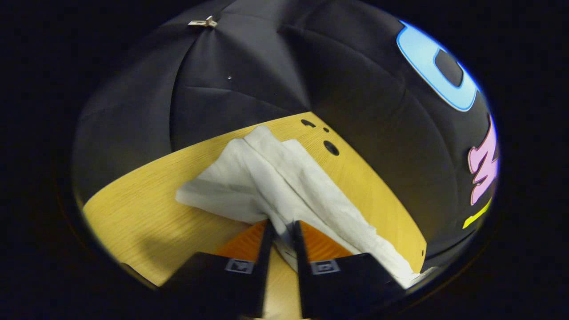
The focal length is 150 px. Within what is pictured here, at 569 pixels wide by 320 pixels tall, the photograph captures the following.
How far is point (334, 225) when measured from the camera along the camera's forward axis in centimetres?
15.4

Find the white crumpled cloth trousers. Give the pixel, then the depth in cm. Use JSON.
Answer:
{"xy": [285, 182], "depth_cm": 16.8}

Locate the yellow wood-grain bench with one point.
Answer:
(146, 217)

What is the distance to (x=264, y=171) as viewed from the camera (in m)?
0.16

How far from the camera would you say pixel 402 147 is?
314 mm

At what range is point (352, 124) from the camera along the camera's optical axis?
401 millimetres

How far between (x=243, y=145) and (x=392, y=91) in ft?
1.24

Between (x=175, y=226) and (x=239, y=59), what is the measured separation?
1.580 ft

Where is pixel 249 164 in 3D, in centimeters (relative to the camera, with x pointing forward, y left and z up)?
(15.4, 3.8, -0.2)

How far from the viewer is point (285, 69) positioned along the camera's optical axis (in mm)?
360

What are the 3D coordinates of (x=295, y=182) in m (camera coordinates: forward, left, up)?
(0.175, -0.014, -0.028)

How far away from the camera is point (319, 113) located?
18.00 inches

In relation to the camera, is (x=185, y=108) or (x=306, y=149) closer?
(x=306, y=149)

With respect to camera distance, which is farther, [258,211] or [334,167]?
[334,167]

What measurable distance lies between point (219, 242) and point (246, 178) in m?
0.08

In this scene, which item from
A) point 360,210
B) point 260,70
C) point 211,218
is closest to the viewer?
point 211,218

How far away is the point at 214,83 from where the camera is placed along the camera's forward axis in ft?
1.15

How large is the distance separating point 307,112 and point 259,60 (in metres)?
0.26

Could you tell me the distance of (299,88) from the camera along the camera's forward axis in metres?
0.42
